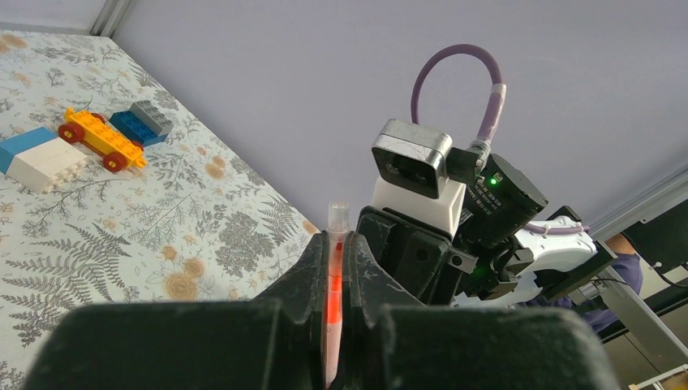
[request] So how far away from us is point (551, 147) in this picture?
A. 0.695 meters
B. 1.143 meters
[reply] A
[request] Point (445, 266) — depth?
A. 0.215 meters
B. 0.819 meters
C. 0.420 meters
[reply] A
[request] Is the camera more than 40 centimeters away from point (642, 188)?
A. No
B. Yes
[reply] B
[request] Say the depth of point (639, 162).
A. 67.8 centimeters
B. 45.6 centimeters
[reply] A
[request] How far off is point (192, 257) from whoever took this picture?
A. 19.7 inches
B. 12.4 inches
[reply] A
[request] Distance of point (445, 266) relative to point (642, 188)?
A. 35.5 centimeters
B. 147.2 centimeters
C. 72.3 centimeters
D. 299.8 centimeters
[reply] C
